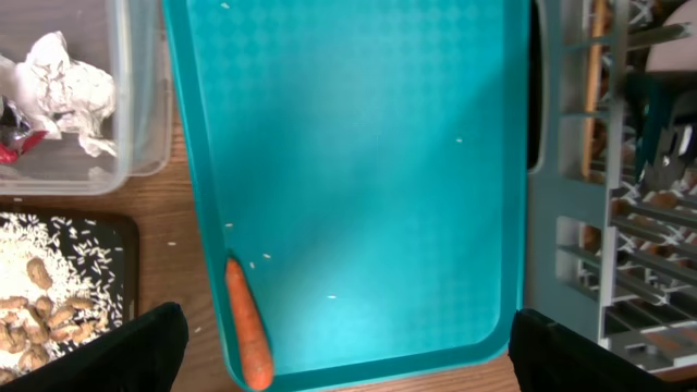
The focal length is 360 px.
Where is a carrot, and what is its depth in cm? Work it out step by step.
Position in the image: (255, 352)
Edges: (235, 326), (261, 321)
Size in the image = √((261 - 235)² + (326 - 321)²) = 26 px
Real size ≈ 2.3 cm
Depth = focal length × real size / size in the image = 360 × 2.3 / 26 = 31.8 cm
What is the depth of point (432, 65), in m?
0.320
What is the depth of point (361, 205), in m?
0.337
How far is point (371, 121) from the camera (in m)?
0.323
